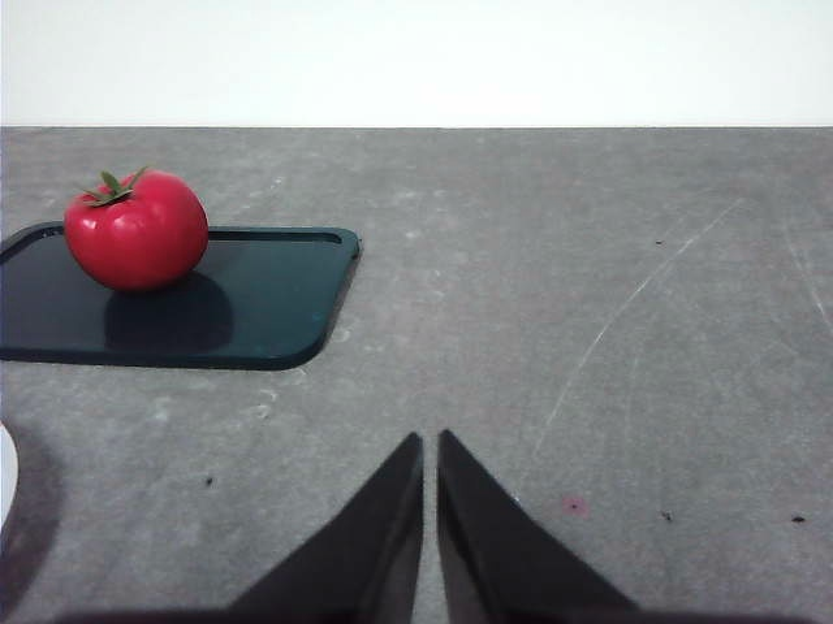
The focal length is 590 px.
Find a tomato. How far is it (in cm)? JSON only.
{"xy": [137, 230], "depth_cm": 35.2}
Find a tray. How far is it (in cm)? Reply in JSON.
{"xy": [258, 304], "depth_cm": 37.3}
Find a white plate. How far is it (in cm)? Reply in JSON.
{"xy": [7, 447], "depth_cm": 25.9}
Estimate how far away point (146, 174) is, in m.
0.386
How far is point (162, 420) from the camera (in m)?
0.294
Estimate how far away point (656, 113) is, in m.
0.663
